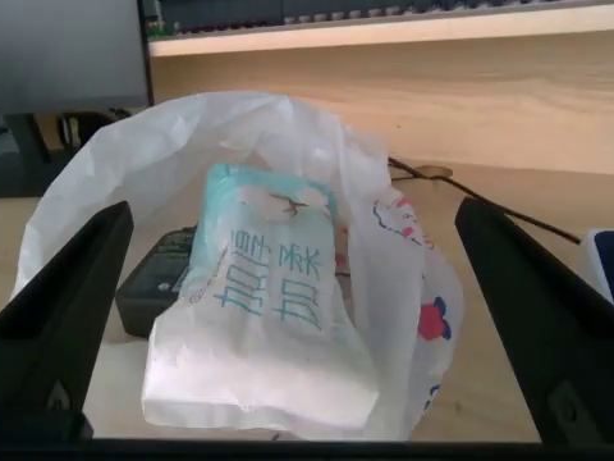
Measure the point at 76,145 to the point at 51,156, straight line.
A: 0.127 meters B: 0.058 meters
B
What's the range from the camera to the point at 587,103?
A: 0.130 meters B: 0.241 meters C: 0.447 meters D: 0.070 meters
C
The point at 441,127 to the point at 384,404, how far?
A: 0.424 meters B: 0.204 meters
A
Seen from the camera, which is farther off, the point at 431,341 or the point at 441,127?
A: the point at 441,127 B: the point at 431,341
A
